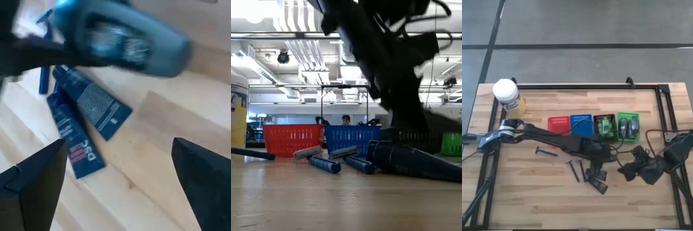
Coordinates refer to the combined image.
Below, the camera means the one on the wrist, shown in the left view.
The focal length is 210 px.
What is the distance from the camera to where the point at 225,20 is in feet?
0.56

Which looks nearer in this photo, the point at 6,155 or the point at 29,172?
the point at 29,172

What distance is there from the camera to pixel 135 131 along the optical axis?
0.21 m

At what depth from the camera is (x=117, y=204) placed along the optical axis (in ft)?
0.72

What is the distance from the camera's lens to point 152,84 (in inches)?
8.00

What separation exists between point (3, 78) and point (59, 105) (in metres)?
0.10

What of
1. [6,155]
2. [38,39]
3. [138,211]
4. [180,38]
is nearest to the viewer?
[180,38]

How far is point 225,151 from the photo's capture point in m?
0.17

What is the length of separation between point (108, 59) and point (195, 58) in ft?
0.26

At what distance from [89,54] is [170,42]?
6.0 centimetres

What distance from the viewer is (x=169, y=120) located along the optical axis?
19.3 centimetres

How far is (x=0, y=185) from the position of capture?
5.9cm

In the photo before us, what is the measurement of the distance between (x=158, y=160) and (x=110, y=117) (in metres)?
0.07

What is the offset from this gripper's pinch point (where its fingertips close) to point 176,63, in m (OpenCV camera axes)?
(0.034, -0.051, 0.025)

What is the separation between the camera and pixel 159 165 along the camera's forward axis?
196 millimetres

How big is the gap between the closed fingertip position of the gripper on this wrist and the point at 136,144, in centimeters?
10.2

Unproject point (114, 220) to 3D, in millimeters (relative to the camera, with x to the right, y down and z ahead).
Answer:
(-1, 111, 220)

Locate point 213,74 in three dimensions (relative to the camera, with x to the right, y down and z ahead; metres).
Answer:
(0.080, -0.034, 0.174)

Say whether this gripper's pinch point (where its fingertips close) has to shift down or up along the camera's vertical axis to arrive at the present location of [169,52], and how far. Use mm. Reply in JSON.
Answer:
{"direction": "up", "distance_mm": 58}

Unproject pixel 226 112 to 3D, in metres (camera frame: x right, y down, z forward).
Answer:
(0.087, -0.002, 0.167)

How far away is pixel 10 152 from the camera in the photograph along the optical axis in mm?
339

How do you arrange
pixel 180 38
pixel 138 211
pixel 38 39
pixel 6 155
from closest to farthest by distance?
pixel 180 38
pixel 38 39
pixel 138 211
pixel 6 155

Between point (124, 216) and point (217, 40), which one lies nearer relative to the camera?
point (217, 40)

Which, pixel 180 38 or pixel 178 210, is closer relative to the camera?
pixel 180 38

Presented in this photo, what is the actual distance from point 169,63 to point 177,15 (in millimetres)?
85

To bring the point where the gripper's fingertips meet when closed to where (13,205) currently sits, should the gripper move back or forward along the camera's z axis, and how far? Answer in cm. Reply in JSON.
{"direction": "back", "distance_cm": 5.6}
